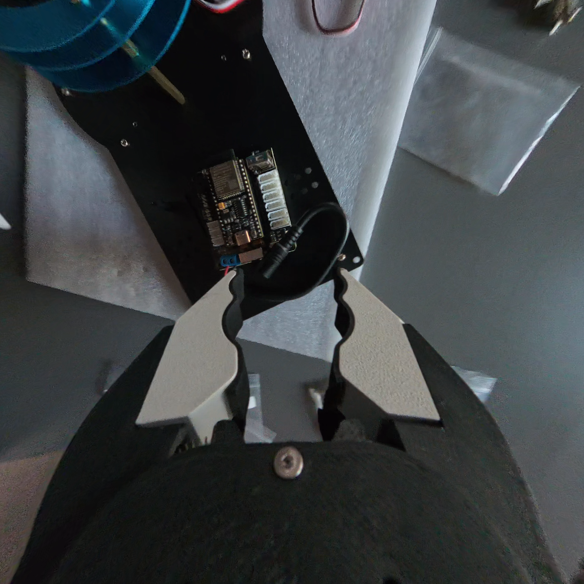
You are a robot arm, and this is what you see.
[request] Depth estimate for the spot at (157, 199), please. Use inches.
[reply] 7.1 inches
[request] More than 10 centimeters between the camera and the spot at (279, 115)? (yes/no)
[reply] yes
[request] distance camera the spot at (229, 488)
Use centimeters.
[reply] 4.7 centimeters
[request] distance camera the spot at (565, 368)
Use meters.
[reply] 0.168 meters
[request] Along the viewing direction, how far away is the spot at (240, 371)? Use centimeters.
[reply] 7.5 centimeters
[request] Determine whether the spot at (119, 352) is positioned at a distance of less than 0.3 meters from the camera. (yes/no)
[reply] yes
